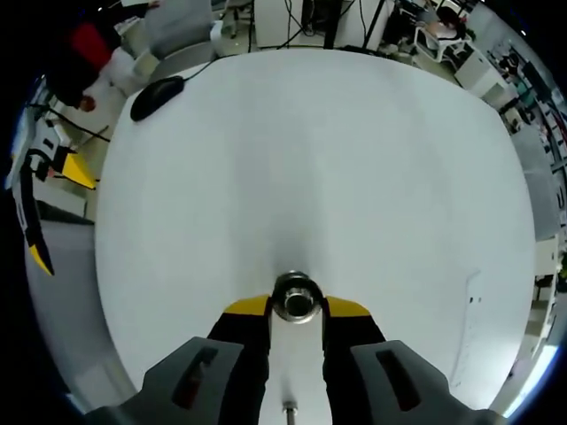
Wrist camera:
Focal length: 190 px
Point (172, 167) appears at a camera distance of 0.19 meters.
From the viewpoint of this photo, point (182, 120) is 0.21 meters away.
Relative to point (236, 316), point (261, 119) is further back by 0.13 meters.
